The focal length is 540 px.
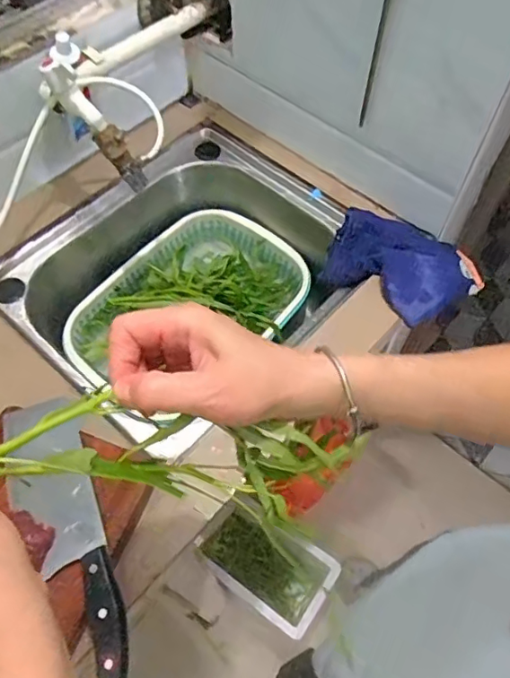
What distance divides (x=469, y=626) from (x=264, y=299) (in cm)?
62.5

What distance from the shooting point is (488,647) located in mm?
213

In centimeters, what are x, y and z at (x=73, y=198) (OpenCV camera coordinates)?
(-25.0, -19.3, 75.3)

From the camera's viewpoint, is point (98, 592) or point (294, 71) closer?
point (98, 592)

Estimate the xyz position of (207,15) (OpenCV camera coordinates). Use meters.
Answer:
(-0.063, -0.437, 0.741)

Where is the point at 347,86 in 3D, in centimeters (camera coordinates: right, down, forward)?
(11.1, -30.4, 65.5)

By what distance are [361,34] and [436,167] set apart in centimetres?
17.4

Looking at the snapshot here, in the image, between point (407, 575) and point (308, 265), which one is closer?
point (407, 575)

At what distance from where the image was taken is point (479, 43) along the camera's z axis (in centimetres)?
53.7

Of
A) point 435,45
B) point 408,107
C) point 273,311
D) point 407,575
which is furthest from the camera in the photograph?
point 273,311

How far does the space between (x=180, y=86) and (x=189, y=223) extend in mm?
211

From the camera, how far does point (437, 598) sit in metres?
0.28

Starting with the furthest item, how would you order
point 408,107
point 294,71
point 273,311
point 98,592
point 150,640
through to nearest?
point 150,640, point 273,311, point 294,71, point 408,107, point 98,592

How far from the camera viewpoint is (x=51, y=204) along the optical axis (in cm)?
73.9

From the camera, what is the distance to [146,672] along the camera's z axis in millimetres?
1218

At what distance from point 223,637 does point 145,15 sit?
3.767ft

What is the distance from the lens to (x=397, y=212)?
73.7cm

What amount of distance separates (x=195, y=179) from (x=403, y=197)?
12.49 inches

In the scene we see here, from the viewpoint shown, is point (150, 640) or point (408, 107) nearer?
point (408, 107)

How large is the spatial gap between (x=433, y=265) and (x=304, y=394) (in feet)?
1.45

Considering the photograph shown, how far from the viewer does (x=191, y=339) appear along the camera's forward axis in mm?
310

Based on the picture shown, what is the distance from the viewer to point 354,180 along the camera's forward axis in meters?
0.75

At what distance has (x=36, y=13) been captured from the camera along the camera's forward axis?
659 millimetres
